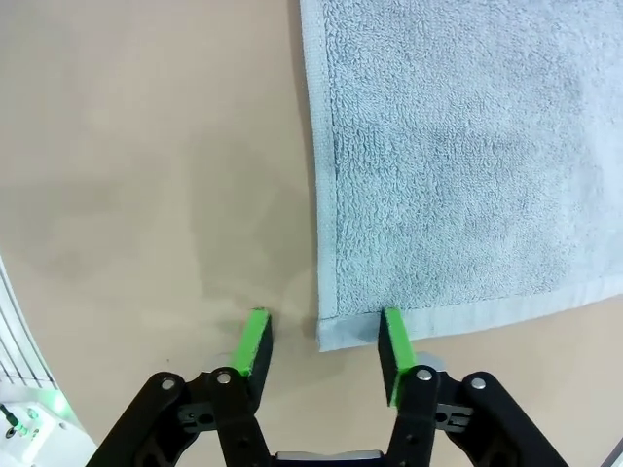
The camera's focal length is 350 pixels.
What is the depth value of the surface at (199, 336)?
Depth: 151 mm.
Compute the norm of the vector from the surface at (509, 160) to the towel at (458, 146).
Around 27 mm.
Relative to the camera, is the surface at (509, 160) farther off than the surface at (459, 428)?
yes
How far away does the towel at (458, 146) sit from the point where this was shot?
Approximately 130 mm.
